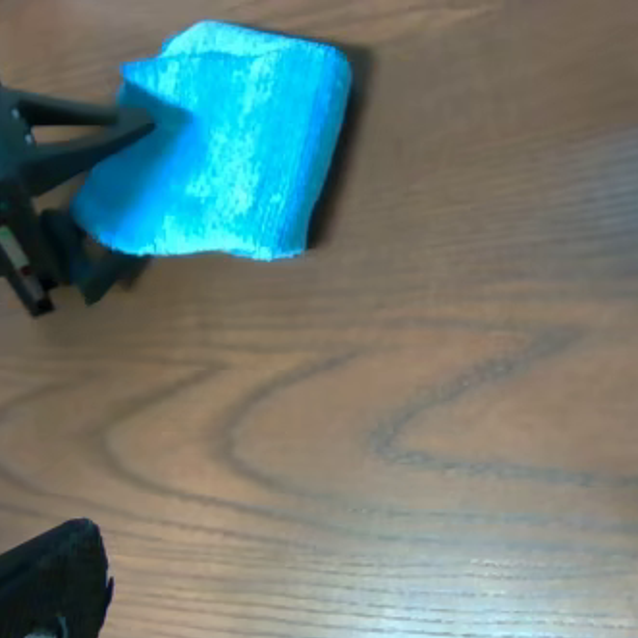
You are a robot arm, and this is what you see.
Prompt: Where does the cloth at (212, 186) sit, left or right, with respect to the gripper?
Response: left

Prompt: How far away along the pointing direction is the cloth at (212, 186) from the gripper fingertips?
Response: roughly 263 mm

